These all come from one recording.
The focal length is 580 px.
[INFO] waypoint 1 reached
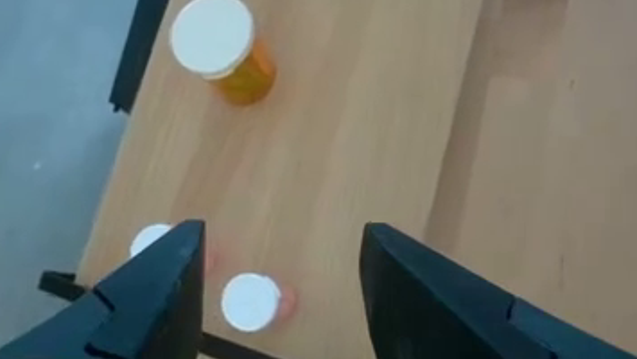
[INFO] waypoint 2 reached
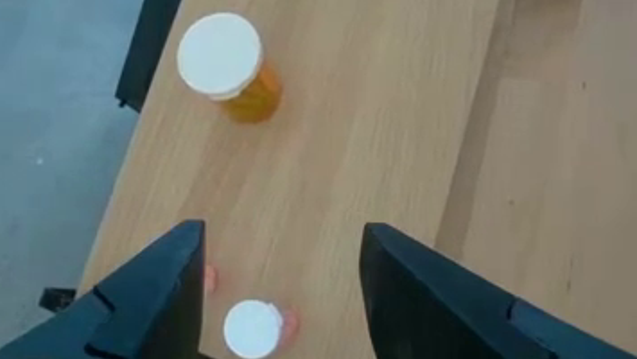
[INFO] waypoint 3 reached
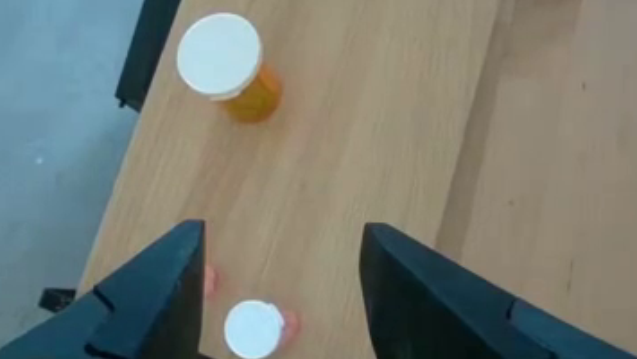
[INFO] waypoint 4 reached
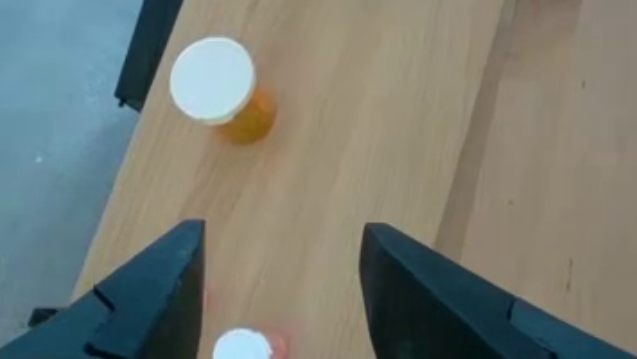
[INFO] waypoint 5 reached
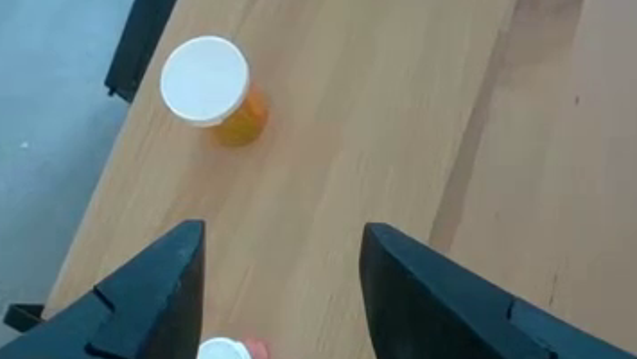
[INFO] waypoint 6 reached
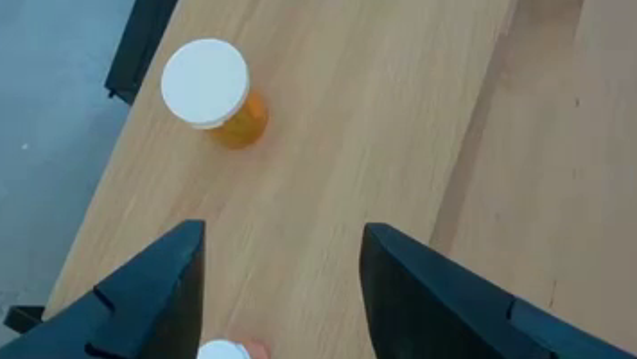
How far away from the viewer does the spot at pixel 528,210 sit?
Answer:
about 46.2 cm
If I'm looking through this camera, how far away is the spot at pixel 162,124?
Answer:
about 34.7 cm
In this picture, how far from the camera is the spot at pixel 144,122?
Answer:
about 34.8 cm
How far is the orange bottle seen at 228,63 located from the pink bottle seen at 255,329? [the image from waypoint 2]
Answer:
about 12.9 cm
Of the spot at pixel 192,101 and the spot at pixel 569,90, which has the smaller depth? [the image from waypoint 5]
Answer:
the spot at pixel 192,101
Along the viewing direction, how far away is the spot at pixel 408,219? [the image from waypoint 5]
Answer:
about 32.4 cm
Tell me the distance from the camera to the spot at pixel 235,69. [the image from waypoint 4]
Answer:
about 28.3 cm
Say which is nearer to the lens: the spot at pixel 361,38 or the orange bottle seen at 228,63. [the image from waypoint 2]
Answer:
the orange bottle seen at 228,63
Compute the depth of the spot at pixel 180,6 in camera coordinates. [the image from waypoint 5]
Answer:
about 36.2 cm
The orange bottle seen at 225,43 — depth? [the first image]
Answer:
about 29.3 cm
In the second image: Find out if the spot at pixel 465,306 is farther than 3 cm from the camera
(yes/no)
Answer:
yes
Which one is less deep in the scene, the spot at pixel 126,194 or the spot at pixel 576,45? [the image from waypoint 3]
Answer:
the spot at pixel 126,194
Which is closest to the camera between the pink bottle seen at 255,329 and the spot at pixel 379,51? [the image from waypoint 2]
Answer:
the pink bottle seen at 255,329
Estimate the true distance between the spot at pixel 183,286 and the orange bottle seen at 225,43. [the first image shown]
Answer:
about 23.5 cm
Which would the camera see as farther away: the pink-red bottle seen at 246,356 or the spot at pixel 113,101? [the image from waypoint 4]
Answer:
the spot at pixel 113,101
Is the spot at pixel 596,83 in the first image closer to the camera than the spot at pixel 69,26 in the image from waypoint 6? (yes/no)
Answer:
yes
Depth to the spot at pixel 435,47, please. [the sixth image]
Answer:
about 34.4 cm
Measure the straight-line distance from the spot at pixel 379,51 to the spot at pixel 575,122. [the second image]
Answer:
about 20.1 cm
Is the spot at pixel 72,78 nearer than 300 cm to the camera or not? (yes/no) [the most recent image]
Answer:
yes
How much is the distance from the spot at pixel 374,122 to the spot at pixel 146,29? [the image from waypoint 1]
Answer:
about 72.2 cm
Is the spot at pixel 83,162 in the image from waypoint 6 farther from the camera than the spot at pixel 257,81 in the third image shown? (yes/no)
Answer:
yes
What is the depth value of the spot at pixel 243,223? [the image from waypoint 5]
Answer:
about 33.1 cm
